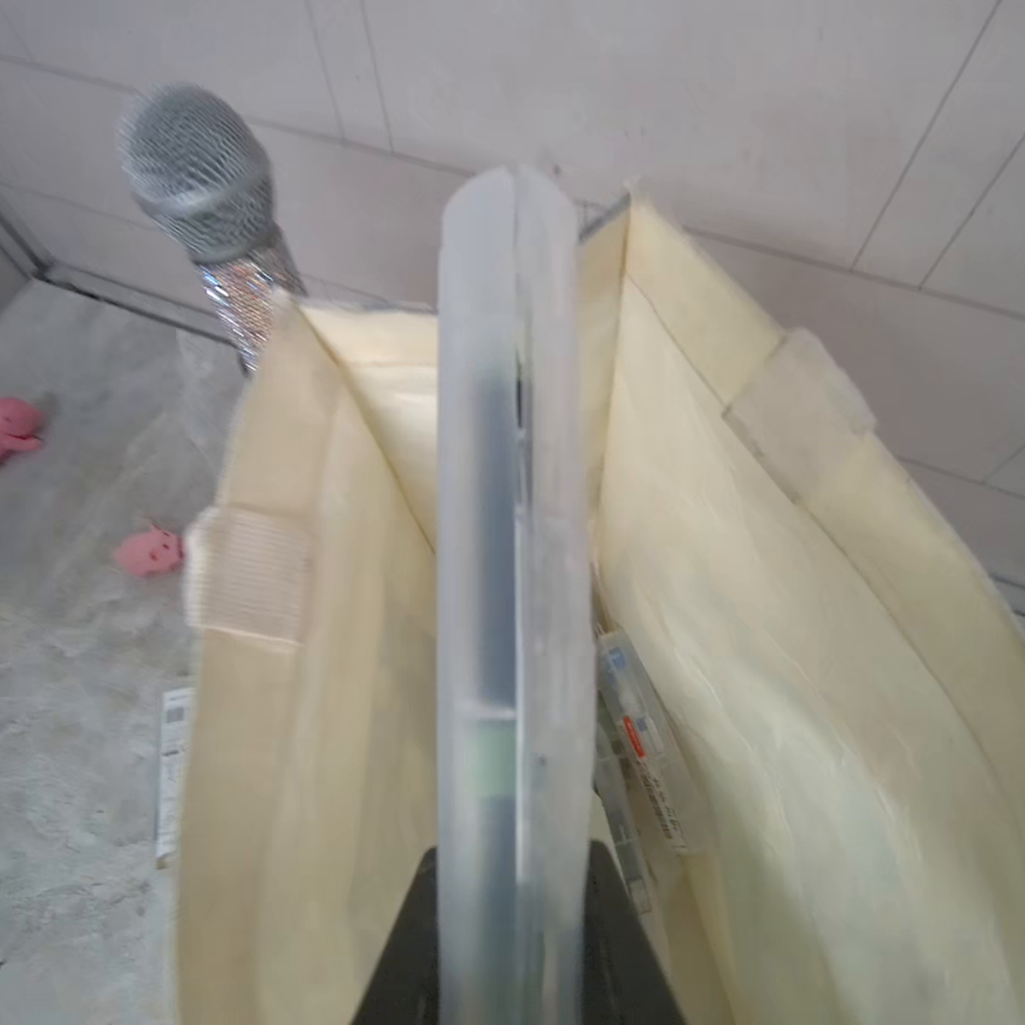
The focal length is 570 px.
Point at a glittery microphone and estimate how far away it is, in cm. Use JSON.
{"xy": [195, 158], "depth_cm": 20.3}
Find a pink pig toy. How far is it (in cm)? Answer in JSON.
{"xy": [12, 421], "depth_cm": 52.3}
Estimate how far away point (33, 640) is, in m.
0.468
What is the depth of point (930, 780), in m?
0.178
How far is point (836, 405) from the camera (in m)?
0.173
